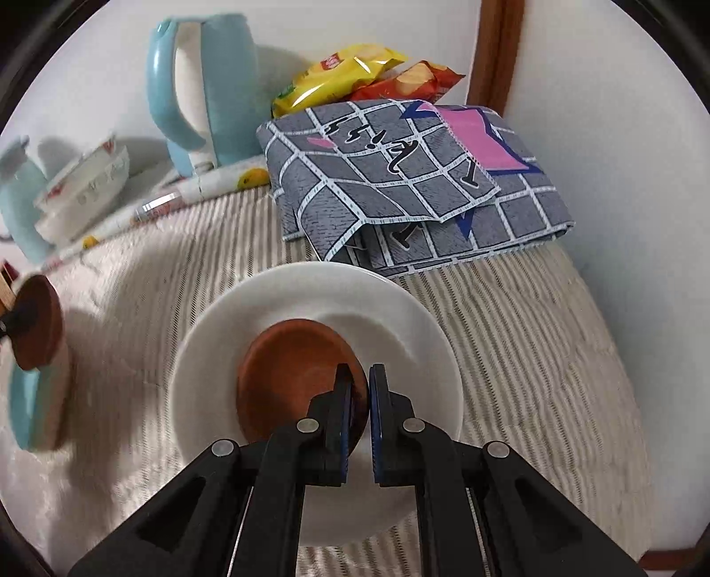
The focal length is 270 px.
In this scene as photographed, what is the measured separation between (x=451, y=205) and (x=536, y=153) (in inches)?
11.60

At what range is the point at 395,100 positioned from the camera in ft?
0.692

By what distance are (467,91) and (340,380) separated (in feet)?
1.761

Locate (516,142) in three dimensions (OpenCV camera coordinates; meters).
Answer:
(0.168, -0.172, 0.220)

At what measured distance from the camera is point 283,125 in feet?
0.653

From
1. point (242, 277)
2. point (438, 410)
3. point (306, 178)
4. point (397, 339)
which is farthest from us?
point (242, 277)

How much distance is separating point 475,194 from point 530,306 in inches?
4.02

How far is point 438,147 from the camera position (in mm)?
213

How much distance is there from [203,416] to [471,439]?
14.4cm

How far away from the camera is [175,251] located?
0.214 metres

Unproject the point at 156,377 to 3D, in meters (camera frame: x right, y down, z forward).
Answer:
(-0.147, 0.054, 0.152)

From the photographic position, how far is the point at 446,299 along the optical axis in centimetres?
18.8

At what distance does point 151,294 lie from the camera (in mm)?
189

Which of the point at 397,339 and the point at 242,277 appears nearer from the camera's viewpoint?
the point at 397,339

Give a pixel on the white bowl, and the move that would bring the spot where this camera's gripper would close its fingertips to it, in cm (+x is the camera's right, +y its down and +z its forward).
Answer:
[310,302], offset (-2.5, -3.7, 0.4)

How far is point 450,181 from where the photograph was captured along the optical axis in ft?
0.682

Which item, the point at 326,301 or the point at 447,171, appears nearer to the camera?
the point at 326,301

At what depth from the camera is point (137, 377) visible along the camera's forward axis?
0.151 metres
